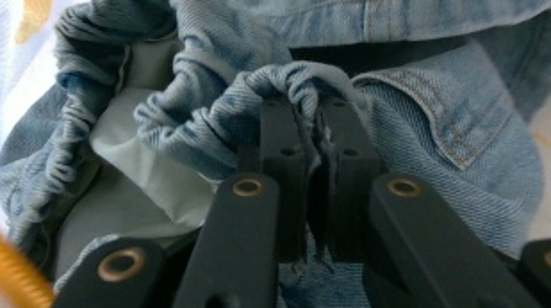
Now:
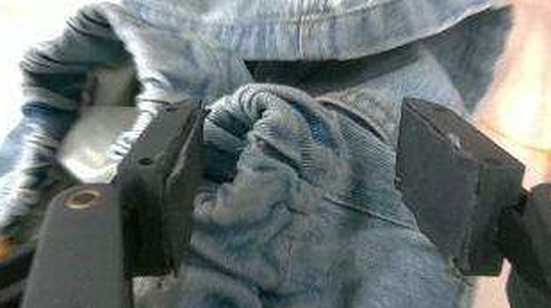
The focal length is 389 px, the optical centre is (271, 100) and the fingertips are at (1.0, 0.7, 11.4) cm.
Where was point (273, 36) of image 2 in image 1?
[330, 18]
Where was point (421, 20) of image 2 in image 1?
[499, 7]
